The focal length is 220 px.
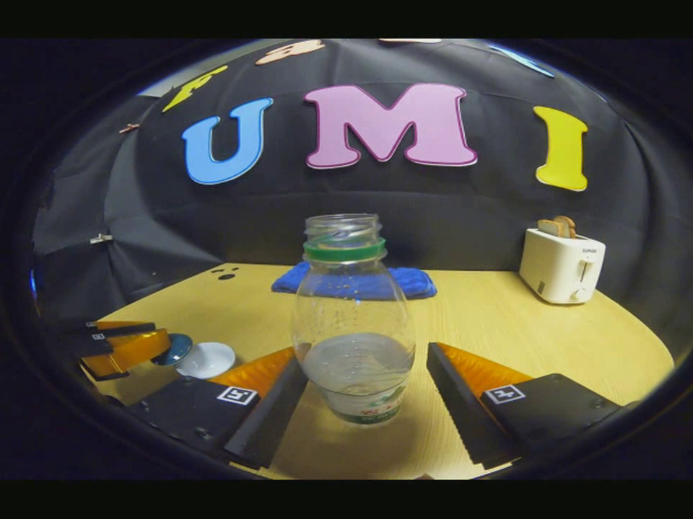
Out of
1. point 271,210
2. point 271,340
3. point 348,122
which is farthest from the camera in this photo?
point 271,210

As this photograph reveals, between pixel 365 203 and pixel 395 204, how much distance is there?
0.07m

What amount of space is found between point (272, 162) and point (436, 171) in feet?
1.27

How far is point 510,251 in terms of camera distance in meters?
0.46

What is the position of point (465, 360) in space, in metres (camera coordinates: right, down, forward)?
(0.069, 0.066, 0.101)

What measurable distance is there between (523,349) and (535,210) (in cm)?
42.4

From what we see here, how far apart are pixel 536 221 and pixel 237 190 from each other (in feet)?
2.70

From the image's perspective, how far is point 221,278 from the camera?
554 mm

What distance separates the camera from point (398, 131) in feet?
1.23

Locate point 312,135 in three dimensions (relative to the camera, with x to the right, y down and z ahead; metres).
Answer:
(-0.088, -0.326, 0.416)

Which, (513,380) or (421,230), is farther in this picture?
(421,230)

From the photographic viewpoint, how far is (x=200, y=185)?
51.6cm

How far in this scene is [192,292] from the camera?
1.550 feet

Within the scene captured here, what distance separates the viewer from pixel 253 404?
63 mm

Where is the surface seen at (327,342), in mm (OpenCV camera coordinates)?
(-10, 44, 97)

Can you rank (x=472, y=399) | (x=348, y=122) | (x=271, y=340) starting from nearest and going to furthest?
1. (x=472, y=399)
2. (x=271, y=340)
3. (x=348, y=122)

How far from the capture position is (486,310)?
1.022 feet

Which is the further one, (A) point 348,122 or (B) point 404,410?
(A) point 348,122

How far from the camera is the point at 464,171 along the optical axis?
390 millimetres

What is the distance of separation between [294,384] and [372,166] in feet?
1.52

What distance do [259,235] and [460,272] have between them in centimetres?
56.3

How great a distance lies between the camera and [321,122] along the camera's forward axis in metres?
0.39

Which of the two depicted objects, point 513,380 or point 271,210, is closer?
point 513,380
